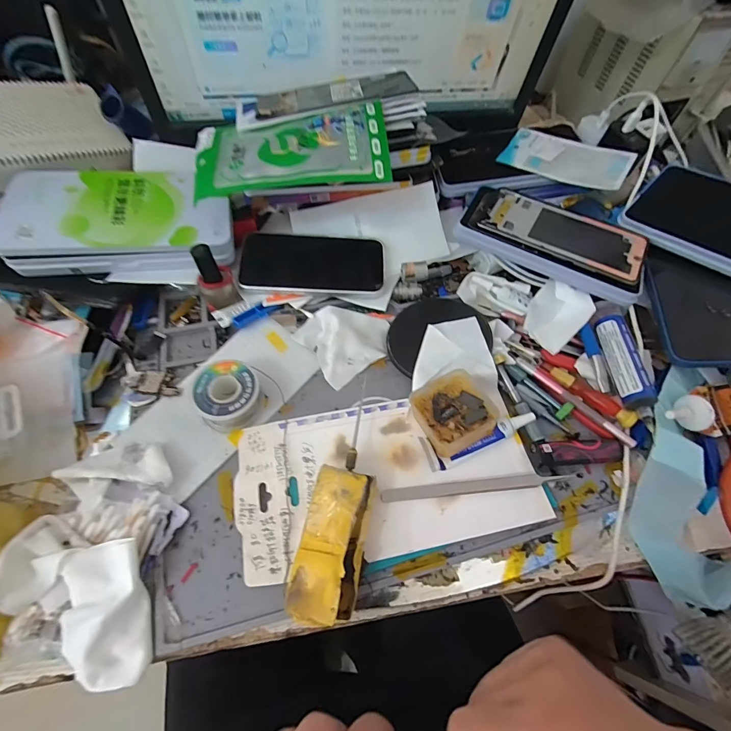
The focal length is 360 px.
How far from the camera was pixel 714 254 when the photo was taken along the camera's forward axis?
347 millimetres

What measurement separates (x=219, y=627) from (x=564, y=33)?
32.26 inches

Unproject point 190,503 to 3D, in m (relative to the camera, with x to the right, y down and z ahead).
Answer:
(-0.134, 0.105, 0.276)

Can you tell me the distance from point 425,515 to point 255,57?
1.494ft

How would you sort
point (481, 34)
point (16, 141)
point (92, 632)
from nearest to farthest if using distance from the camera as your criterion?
point (92, 632) < point (16, 141) < point (481, 34)

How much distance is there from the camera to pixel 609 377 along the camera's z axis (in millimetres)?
334

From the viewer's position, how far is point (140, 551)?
0.830ft

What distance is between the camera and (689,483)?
11.44 inches

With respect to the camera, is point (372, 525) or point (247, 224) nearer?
point (372, 525)

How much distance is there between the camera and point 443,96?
1.400ft

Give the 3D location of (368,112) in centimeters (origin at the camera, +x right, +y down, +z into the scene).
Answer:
(0.3, -23.4, 33.4)

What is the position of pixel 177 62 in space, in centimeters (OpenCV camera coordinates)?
(-18.2, -29.2, 34.8)

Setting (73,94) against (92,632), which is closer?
(92,632)

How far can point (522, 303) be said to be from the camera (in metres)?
0.379

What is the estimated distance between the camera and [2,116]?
1.120 feet

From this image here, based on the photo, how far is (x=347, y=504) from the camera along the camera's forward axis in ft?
0.805

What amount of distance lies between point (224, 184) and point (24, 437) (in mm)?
265

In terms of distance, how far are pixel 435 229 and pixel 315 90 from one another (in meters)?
0.187

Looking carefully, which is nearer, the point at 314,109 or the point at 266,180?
the point at 266,180

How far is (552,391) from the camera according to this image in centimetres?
33.1

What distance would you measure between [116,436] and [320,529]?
191 millimetres

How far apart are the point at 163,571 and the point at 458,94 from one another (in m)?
0.559

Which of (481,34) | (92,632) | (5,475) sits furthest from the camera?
(481,34)
